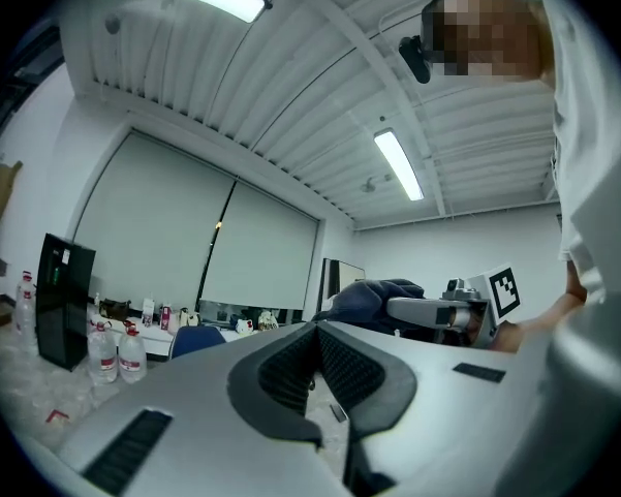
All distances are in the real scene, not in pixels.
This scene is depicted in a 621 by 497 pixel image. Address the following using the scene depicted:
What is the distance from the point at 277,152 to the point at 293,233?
1.399 m

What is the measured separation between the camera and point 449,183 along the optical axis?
1.784 meters

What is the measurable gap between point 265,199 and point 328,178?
111.5cm

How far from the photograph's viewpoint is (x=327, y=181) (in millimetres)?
2521

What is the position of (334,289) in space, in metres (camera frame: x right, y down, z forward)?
(0.430, 0.754, 2.757)

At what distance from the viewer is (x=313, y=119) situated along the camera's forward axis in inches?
57.88

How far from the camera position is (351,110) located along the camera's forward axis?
1.251 m

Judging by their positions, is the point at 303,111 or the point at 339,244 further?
the point at 339,244

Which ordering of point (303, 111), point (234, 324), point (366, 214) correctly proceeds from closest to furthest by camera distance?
point (303, 111) < point (234, 324) < point (366, 214)

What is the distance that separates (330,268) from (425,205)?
7.240ft

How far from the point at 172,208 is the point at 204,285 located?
1097 millimetres

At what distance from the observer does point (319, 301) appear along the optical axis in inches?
110.01

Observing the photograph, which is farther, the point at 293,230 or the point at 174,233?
the point at 293,230

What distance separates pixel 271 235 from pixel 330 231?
125.3 centimetres

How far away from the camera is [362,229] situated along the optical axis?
3.699 metres

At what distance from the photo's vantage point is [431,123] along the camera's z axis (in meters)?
1.115

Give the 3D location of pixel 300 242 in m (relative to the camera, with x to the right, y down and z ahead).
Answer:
(-0.196, -0.118, 2.938)

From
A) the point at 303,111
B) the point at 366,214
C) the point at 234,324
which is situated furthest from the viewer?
the point at 366,214

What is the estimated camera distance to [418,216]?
104.53 inches

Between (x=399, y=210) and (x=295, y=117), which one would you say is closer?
(x=295, y=117)

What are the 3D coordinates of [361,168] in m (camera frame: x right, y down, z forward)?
(0.743, -1.180, 2.089)

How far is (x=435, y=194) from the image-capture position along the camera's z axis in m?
1.851

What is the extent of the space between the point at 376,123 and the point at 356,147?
41.5 centimetres
